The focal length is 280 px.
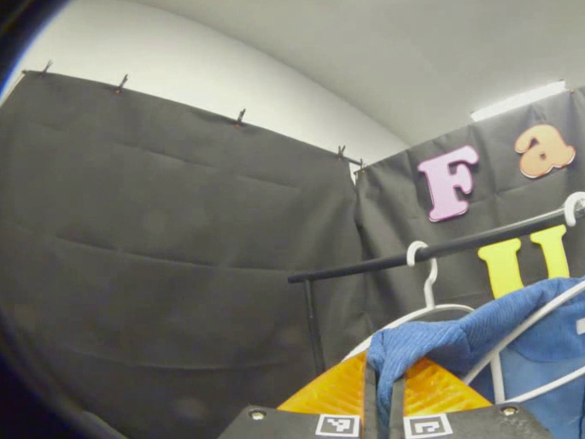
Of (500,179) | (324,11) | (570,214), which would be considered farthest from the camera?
(324,11)

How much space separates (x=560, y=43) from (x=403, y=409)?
2657mm

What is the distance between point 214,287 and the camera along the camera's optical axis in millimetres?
898

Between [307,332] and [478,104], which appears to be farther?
[478,104]

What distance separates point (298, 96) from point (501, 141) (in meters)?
1.467

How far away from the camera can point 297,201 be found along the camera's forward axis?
3.999 ft

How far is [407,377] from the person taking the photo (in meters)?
0.093

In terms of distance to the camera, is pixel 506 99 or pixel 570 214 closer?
pixel 570 214

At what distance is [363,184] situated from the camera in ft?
4.561

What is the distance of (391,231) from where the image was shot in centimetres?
116.1

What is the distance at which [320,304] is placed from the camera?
3.463 feet

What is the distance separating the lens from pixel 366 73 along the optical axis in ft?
6.525

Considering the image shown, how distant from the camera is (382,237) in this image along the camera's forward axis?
1.173 m

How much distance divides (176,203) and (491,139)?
1294mm

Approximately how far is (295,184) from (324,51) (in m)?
1.478

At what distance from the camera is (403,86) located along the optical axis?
2.047m

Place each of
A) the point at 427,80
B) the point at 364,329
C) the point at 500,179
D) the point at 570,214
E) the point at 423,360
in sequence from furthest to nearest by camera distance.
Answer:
the point at 427,80
the point at 364,329
the point at 500,179
the point at 570,214
the point at 423,360

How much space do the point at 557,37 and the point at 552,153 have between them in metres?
1.644

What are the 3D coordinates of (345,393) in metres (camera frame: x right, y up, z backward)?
(0.014, -0.079, -0.088)

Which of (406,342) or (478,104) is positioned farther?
(478,104)

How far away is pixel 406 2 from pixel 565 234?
1926mm

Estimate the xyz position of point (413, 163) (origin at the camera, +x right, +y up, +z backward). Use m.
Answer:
(0.567, 0.306, -1.178)

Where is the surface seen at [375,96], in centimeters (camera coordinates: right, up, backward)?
(70.5, 132.3, -223.5)
